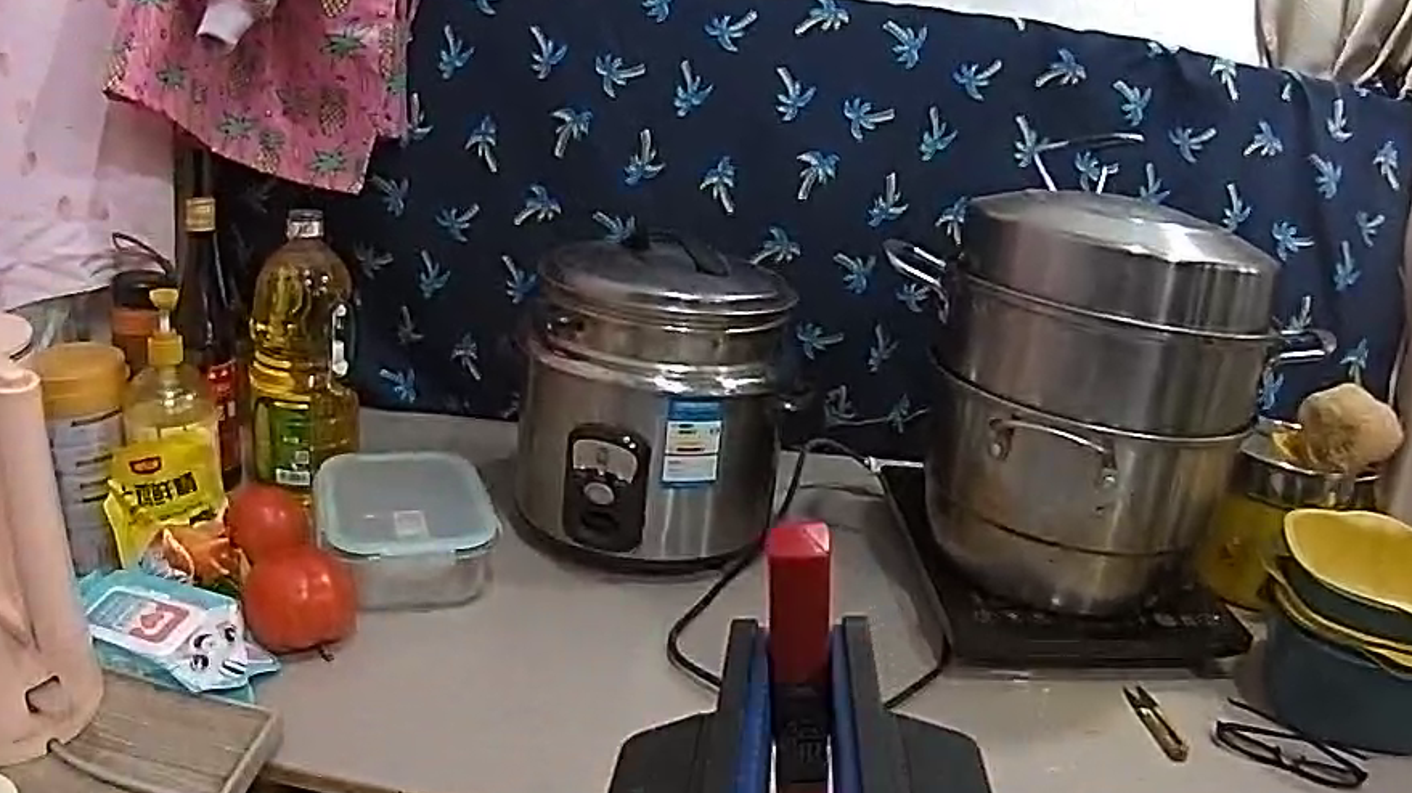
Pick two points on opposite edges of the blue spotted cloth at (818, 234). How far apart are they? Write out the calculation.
True size ≈ 42.4 cm
Opposite edges: (805, 380), (839, 0)
Size in the image = √((839 − 805)² + (380 − 0)²) = 382 px
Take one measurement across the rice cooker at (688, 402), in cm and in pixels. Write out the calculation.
True size ≈ 22.0 cm
Opposite edges: (525, 395), (781, 406)
Size in the image = √((781 − 525)² + (406 − 395)²) = 256 px
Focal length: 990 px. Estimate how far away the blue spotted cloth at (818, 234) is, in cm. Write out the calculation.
Depth = focal length × true size / size in the image = 990 × 42.4 / 382 = 109.9 cm
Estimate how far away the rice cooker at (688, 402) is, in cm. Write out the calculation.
Depth = focal length × true size / size in the image = 990 × 22.0 / 256 = 85.1 cm
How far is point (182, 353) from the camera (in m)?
0.687
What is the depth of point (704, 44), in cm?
97.9
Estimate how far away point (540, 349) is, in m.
0.818
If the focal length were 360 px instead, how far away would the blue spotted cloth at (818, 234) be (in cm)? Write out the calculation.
Depth = focal length × true size / size in the image = 360 × 42.4 / 382 = 40.0 cm
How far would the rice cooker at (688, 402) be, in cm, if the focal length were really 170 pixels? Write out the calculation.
Depth = focal length × true size / size in the image = 170 × 22.0 / 256 = 14.6 cm
